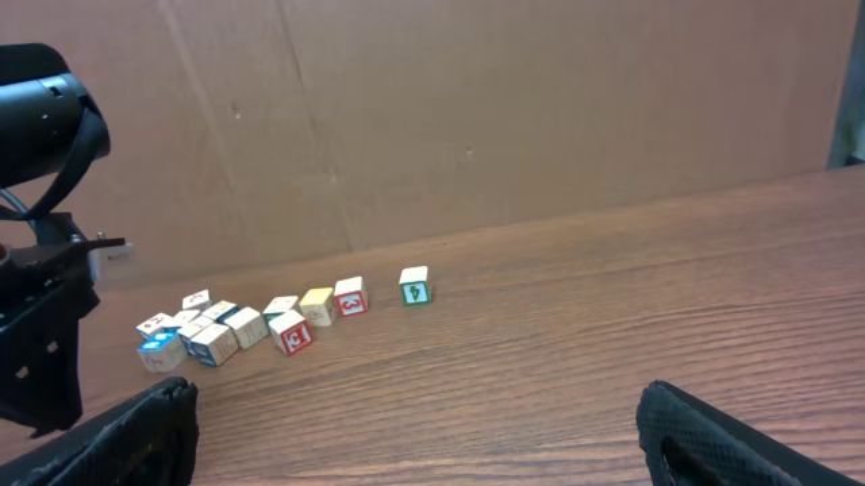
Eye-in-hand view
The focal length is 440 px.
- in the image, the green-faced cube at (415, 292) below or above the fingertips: Above
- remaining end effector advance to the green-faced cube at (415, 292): 34 cm
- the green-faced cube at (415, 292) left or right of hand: Left
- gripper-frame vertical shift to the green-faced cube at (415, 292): Down 18 cm
